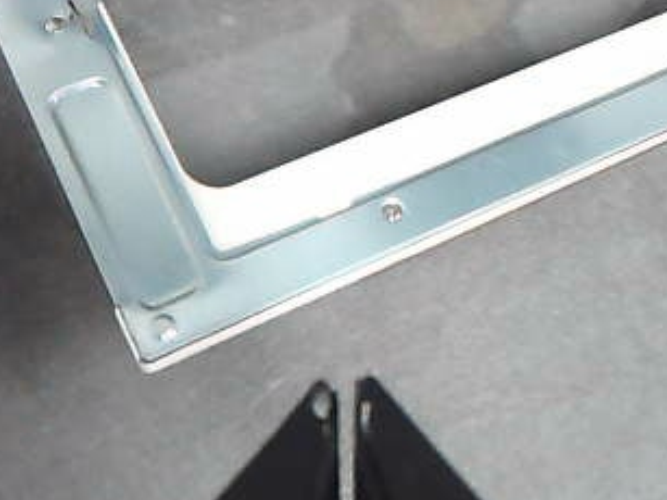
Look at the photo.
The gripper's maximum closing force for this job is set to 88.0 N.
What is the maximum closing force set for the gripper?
88.0 N
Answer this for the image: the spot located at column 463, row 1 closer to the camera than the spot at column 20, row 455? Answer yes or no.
no
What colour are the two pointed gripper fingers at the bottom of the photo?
Black
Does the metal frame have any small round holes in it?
Yes, there are small round holes along the metal frame.
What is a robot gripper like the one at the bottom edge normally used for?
It is normally used for grasping and holding objects.
